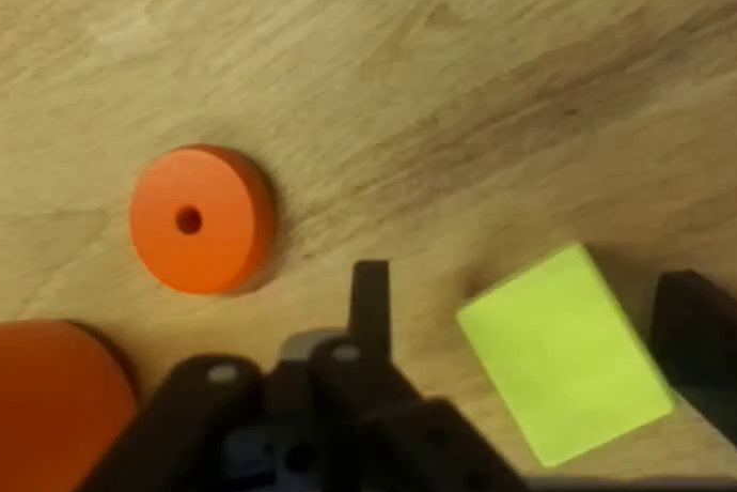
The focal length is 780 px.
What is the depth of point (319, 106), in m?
0.188
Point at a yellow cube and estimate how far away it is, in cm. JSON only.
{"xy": [563, 355], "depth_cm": 15.2}
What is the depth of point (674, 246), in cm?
16.4
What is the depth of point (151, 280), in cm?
20.8
